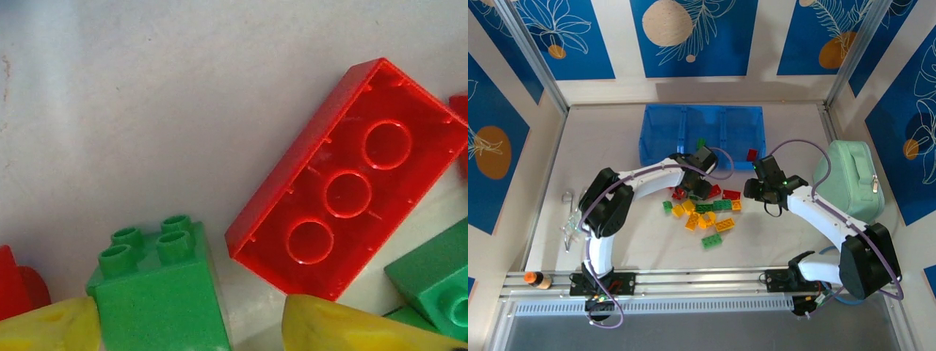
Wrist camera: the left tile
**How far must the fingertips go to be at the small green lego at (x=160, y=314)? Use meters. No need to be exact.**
0.01

